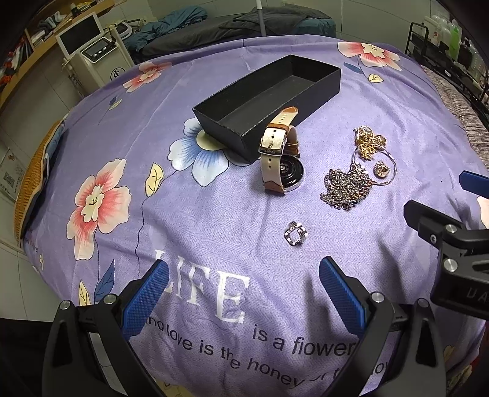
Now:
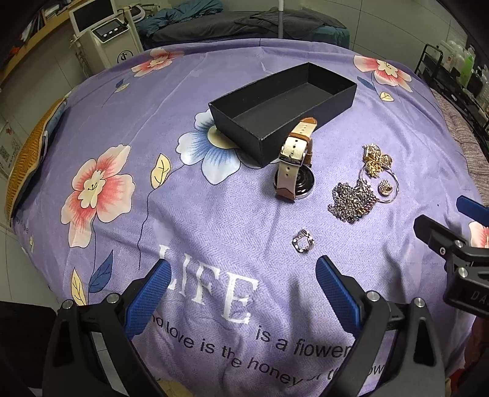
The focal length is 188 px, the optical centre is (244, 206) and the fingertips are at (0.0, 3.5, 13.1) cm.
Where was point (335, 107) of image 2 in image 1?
[320, 95]
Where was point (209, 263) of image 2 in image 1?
[199, 263]
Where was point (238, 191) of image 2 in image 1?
[227, 190]
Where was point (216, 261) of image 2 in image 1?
[206, 260]
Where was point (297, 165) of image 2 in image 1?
[277, 155]
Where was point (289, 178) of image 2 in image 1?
[272, 170]
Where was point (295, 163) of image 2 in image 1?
[275, 153]
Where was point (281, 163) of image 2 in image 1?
[262, 156]
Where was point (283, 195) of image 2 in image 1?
[271, 188]
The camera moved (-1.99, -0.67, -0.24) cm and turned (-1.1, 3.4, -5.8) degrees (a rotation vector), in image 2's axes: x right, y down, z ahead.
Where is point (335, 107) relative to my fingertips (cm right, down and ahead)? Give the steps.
Same point in image 1: (320, 95)
Lens distortion: too large to triangulate
Estimated depth ≈ 20.2 cm
Right of the camera ≈ 12.0 cm
Down from the camera ≈ -13.0 cm
Offset = (right, down, depth) - fingertips = (12.0, -13.0, 20.2) - (0.0, 3.5, 13.1) = (12.0, -16.5, 7.1) cm
Between the fingers? no
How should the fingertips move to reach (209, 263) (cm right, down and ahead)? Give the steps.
Same point in image 1: (199, 263)
Lens distortion: small
Corrected for the turn = (199, 263) rotated by (1.1, -3.4, 5.8) degrees = (182, 255)
Parallax in x = 182 - 209 = -27 px
Pixels from centre = 182 - 244 = -62 px
Depth = (focal length · move right - pixels from centre · move ahead) / parallax = (188 · (-1.99) - (-62) · (-0.24)) / (-27) = (-374.12 - 14.88) / (-27) = -389 / (-27) = 14.4 cm
Right of the camera ≈ -2.8 cm
Down from the camera ≈ 4.6 cm
Offset = (right, down, depth) - fingertips = (-2.8, 4.6, 14.4) - (0.0, 3.5, 13.1) = (-2.8, 1.1, 1.3) cm
Between the fingers? maybe
